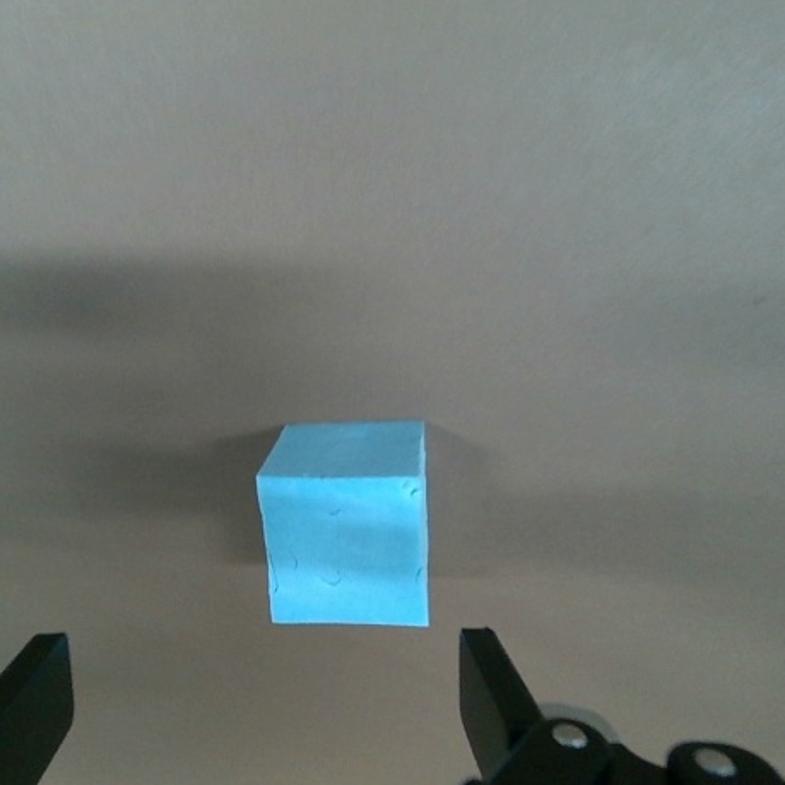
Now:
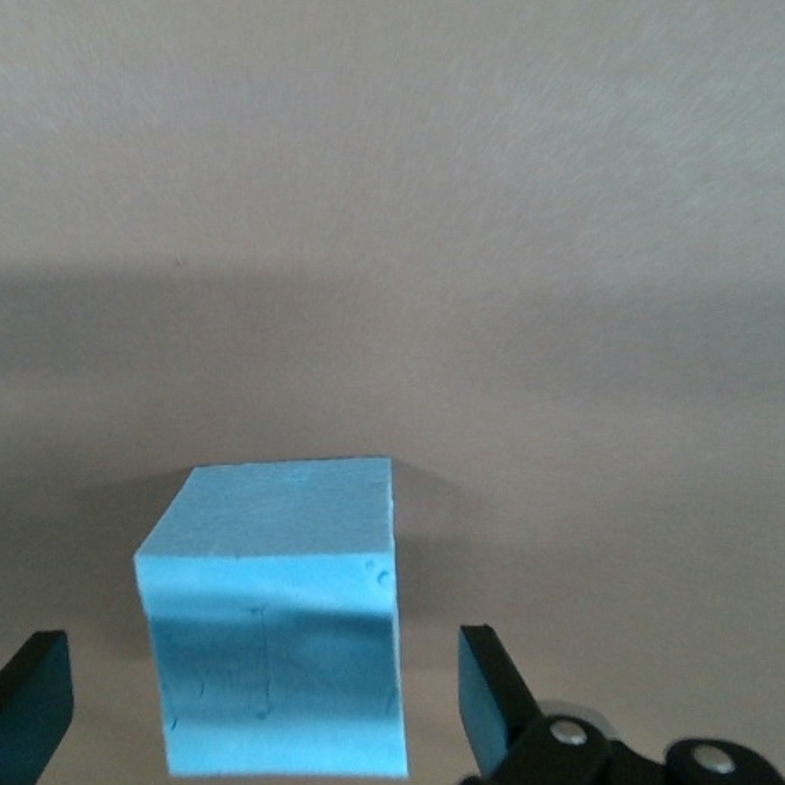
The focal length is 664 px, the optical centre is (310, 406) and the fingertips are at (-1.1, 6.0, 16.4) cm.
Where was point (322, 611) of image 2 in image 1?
[375, 515]
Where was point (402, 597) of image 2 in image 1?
[432, 523]
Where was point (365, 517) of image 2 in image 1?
[404, 457]
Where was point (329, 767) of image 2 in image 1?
[377, 620]
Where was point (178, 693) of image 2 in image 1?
[280, 566]
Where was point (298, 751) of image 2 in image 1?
[357, 609]
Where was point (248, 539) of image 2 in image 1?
[328, 468]
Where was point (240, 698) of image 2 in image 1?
[320, 571]
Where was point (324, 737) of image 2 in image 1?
[374, 600]
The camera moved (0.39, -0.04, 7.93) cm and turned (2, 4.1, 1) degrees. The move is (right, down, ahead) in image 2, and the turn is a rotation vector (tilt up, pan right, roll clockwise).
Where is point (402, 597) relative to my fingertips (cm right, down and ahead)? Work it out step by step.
Same point in image 1: (432, 523)
Lens distortion: small
With the camera's turn undone = (432, 523) rotated by (-2, -4.1, -1) degrees = (386, 544)
Shift in y = 544 - 597 = -53 px
Pixels from centre = 544 - 406 = 138 px
Depth = (focal length × move down - pixels from centre × move ahead) / shift = (664 × (-0.04) - 138 × 7.93) / (-53) = (-26.56 - 1094.34) / (-53) = -1120.9 / (-53) = 21.1 cm
Right of the camera = (x - centre x) × depth / focal length = (402 - 310) × 21.1 / 664 = 2.9 cm
Down from the camera = (y - centre y) × depth / focal length = (597 - 406) × 21.1 / 664 = 6.1 cm
From the fingertips = (right, down, depth) - fingertips = (2.9, 6.1, 21.1) - (-1.1, 6.0, 16.4) = (4.0, 0.1, 4.7) cm
Between the fingers? no
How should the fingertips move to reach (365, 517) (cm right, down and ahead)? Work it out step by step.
Same point in image 1: (404, 457)
Lens distortion: small
With the camera's turn undone = (404, 457) rotated by (-2, -4.1, -1) degrees = (357, 479)
Shift in y = 479 - 517 = -38 px
Pixels from centre = 479 - 406 = 73 px
Depth = (focal length × move down - pixels from centre × move ahead) / shift = (664 × (-0.04) - 73 × 7.93) / (-38) = (-26.56 - 578.89) / (-38) = -605.45 / (-38) = 15.9 cm
Right of the camera = (x - centre x) × depth / focal length = (365 - 310) × 15.9 / 664 = 1.3 cm
Down from the camera = (y - centre y) × depth / focal length = (517 - 406) × 15.9 / 664 = 2.7 cm
From the fingertips = (right, down, depth) - fingertips = (1.3, 2.7, 15.9) - (-1.1, 6.0, 16.4) = (2.4, -3.3, -0.5) cm
Between the fingers? no
